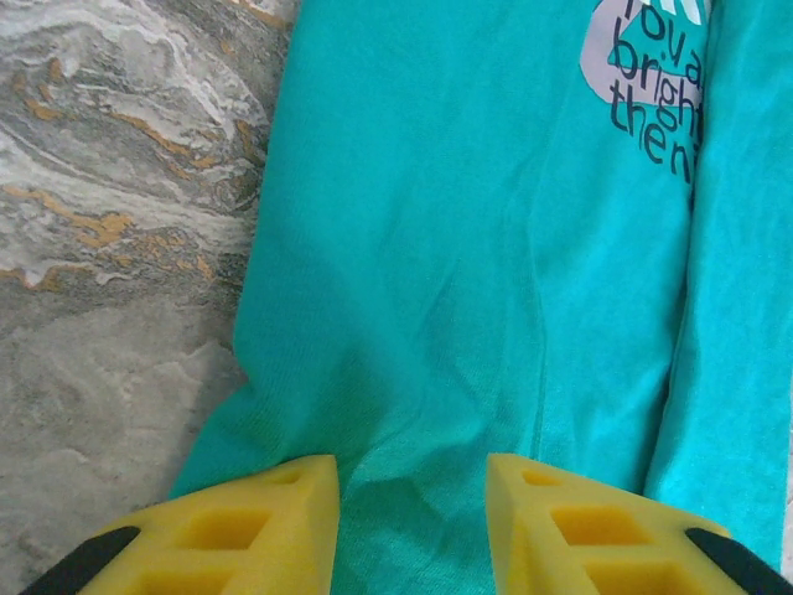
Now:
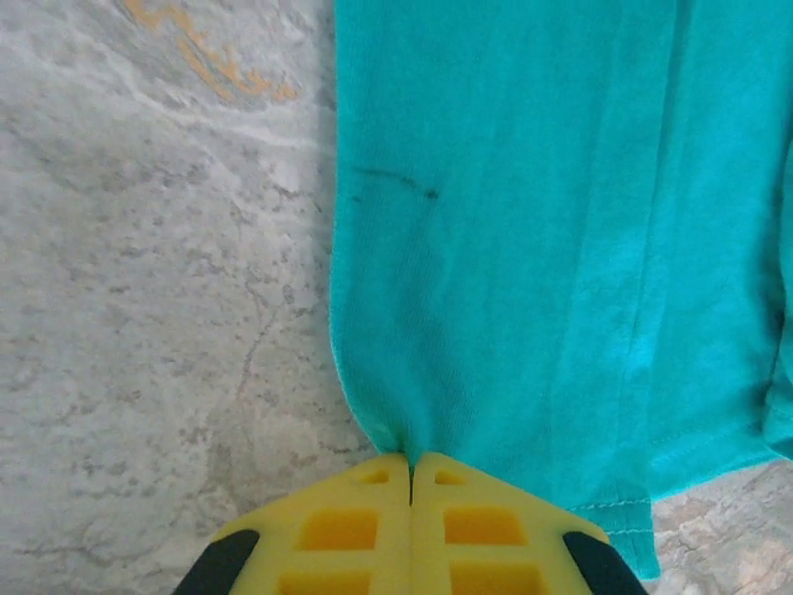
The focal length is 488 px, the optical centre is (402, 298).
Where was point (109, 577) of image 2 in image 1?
out of view
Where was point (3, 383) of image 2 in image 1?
out of view
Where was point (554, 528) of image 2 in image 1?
on the gripper
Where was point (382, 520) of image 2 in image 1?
on the gripper
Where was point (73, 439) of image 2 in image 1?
out of view
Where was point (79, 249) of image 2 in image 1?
out of view
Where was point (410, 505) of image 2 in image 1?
on the gripper
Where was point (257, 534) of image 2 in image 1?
on the gripper
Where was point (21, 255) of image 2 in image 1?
out of view
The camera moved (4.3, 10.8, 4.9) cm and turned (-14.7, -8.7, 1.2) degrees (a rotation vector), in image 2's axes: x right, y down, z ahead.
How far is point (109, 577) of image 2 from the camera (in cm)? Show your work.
Same point in image 1: out of view, so can't triangulate
Depth ≈ 8.1 cm
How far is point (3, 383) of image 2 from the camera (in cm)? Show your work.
Same point in image 1: out of view, so can't triangulate
Depth ≈ 7.0 cm
